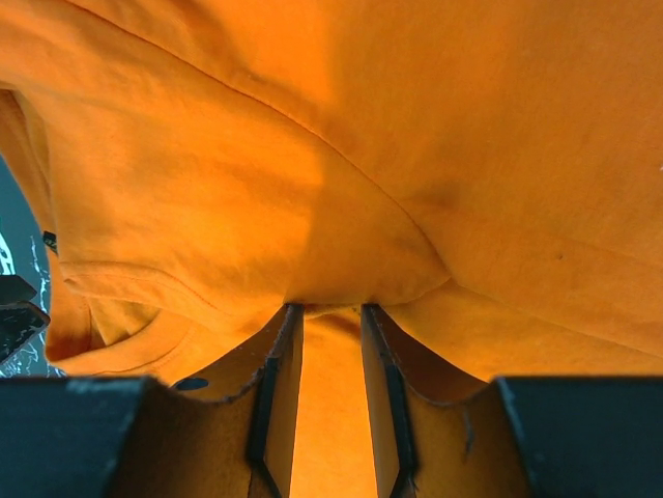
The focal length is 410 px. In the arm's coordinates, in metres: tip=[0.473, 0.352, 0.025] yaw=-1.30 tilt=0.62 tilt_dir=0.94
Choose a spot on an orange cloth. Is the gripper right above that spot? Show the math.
Orange cloth: pixel (442, 161)
Spot straight below the gripper: (330, 306)
Error right in the image ≈ 0.035 m
Error up in the image ≈ 0.055 m
Image right, in the arm's axes = (cos(yaw), sin(yaw)) = (cos(-1.30), sin(-1.30)) = (0.267, -0.964)
Image up, in the arm's axes = (-sin(yaw), cos(yaw)) = (0.964, 0.267)
Move = error right × image right + error up × image up = 0.035 × (0.267, -0.964) + 0.055 × (0.964, 0.267) = (0.062, -0.019) m
Goal = tip + move = (0.473, 0.352) + (0.062, -0.019) = (0.535, 0.333) m
Length of the move = √(0.062² + (-0.019)²) = 0.065 m
Lined up (within 0.02 m)? 0.065 ≥ 0.02, so no
